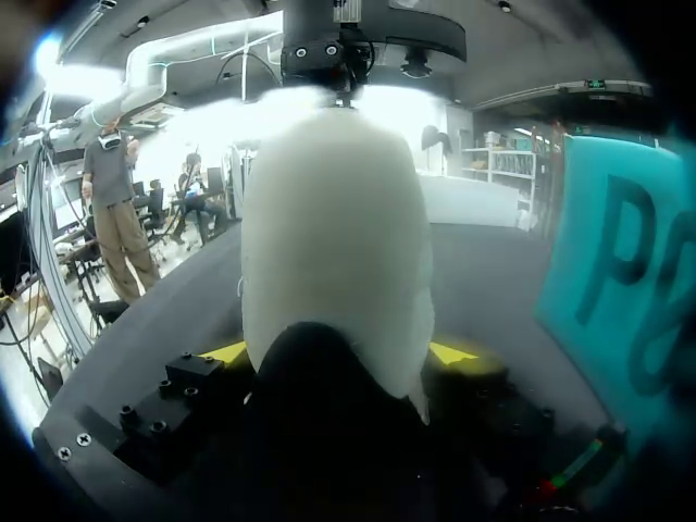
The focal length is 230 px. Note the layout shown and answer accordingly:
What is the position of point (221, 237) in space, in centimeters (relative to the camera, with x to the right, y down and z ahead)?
(-22.1, -4.9, 38.5)

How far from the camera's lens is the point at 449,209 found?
435 mm

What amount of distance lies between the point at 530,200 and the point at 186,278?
3.741m

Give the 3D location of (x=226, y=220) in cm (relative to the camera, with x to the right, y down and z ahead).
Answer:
(-110.9, -42.6, 202.1)

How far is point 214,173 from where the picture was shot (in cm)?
203.0

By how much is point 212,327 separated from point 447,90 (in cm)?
558.9

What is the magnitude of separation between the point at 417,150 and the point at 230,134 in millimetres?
3812

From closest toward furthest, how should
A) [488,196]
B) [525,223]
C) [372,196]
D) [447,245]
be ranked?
[372,196] → [447,245] → [488,196] → [525,223]

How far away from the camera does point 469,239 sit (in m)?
0.343

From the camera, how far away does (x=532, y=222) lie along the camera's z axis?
2.392 metres

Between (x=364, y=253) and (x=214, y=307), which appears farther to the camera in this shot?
(x=214, y=307)

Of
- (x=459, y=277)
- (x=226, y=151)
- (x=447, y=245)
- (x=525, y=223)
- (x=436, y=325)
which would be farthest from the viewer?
(x=525, y=223)

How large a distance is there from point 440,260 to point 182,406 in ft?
0.927

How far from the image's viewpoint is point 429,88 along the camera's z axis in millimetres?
3516

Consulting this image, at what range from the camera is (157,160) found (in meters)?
3.016

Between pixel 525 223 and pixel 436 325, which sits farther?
pixel 525 223

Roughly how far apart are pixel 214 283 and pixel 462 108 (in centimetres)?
569.6

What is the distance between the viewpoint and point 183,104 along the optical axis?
280.7 cm

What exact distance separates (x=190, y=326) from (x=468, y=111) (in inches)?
228.55

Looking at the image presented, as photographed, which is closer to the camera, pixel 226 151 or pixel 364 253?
pixel 364 253

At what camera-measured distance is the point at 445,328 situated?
0.494 ft

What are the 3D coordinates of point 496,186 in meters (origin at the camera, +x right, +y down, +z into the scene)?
(0.356, -0.177, 0.415)

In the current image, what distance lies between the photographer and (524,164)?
2.336m
